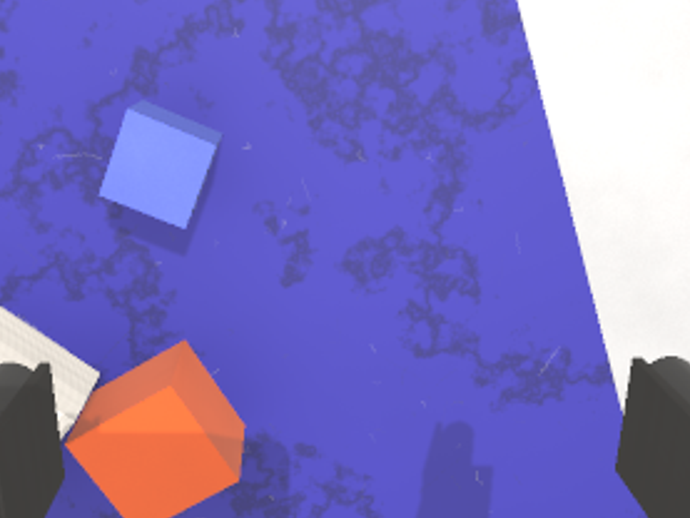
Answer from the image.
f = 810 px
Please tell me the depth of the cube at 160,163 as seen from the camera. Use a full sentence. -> The picture puts the cube at 160,163 at a depth of 21.3 cm.
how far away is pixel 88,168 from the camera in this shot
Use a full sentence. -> The z-distance from the camera to pixel 88,168 is 23.6 cm.
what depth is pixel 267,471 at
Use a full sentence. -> Seen from the camera, pixel 267,471 lies at a depth of 26.7 cm.
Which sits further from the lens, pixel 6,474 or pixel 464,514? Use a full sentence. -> Seen from the camera, of pixel 464,514 and pixel 6,474 the further one is pixel 464,514.
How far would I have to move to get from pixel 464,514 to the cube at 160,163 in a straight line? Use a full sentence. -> Pixel 464,514 and the cube at 160,163 sit about 15.8 cm from each other.
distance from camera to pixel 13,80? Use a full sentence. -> From the viewpoint of this photo, pixel 13,80 is 22.8 cm away.
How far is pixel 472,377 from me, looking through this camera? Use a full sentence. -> Looking through the camera, pixel 472,377 is about 26.3 cm away.
